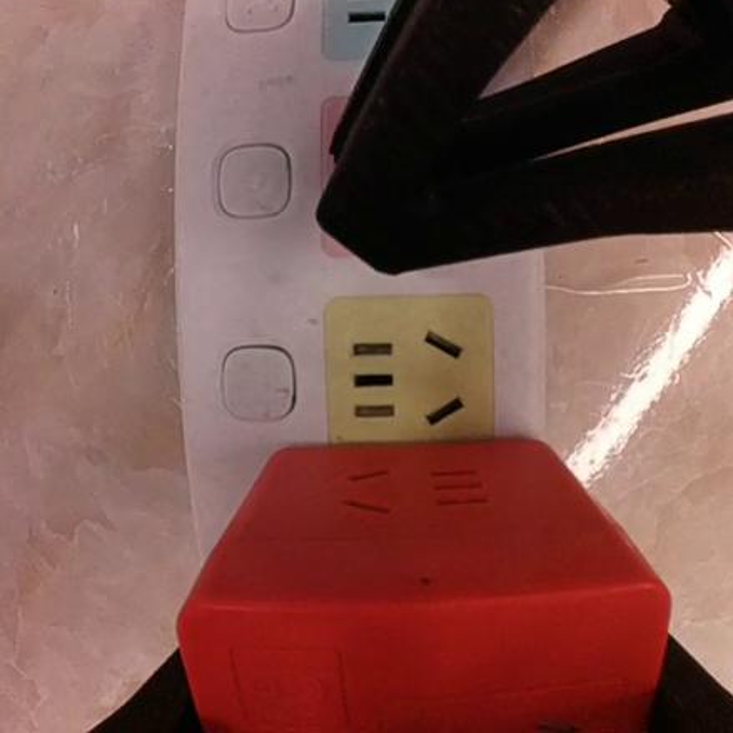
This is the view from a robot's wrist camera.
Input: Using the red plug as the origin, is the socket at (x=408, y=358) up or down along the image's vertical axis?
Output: Up.
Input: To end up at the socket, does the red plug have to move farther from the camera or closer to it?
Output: Farther.
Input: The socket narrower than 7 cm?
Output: Yep.
